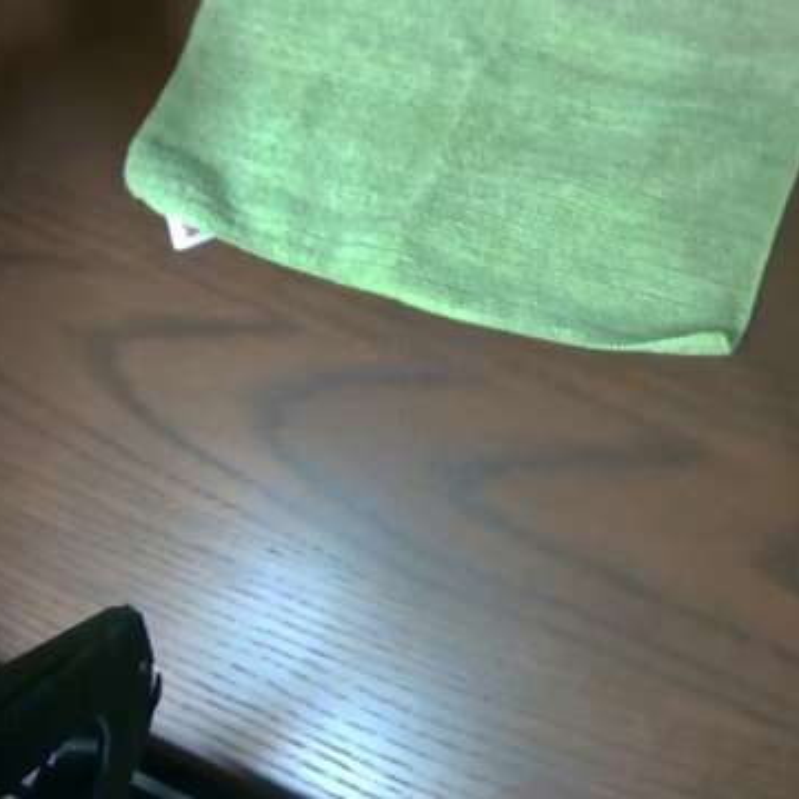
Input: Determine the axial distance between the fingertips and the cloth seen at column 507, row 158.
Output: 271 millimeters
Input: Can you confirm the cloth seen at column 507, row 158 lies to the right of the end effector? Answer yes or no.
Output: Yes
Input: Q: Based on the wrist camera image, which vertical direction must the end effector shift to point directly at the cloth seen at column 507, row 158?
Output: Up
